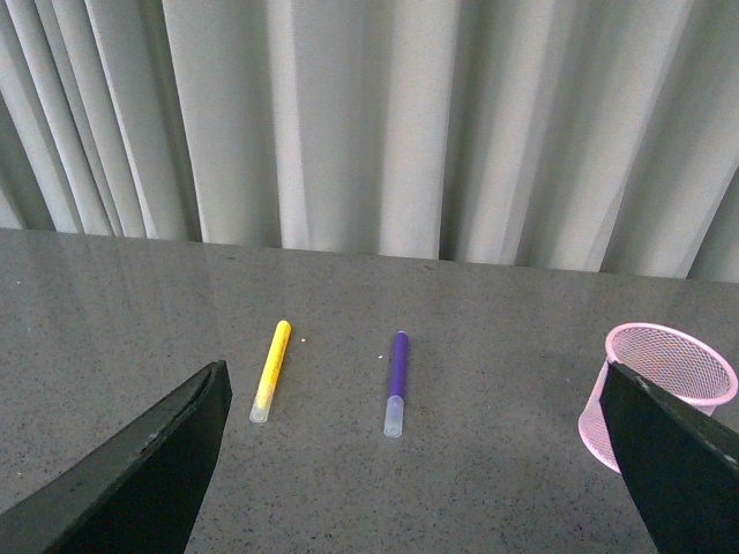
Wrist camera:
Prompt: How far would I have to move to get from the purple pen at (395, 382) to the pink cup at (674, 365) in a straight line (centimetres)? Reply in plain English.
Response: The 3D distance between the purple pen at (395, 382) and the pink cup at (674, 365) comes to 24.1 centimetres.

Prompt: What depth would a depth sensor at the camera report for the pink cup at (674, 365) (centimetres)? Reply in plain English.
Response: The pink cup at (674, 365) has a depth from the camera of 38.2 centimetres.

Prompt: How far from the camera would you say the yellow marker at (271, 369) is (centimetres)? Reply in plain English.
Response: The depth of the yellow marker at (271, 369) is 44.9 centimetres.

Prompt: how far between the yellow marker at (271, 369) and the surface at (701, 331)
[centimetres] Reply in plain English.
Response: The distance separating the yellow marker at (271, 369) and the surface at (701, 331) is roughly 51.4 centimetres.

Prompt: I'd like the distance from the camera to the purple pen at (395, 382). [centimetres] Reply in plain English.
Response: The distance between the lens and the purple pen at (395, 382) is 44.6 centimetres.

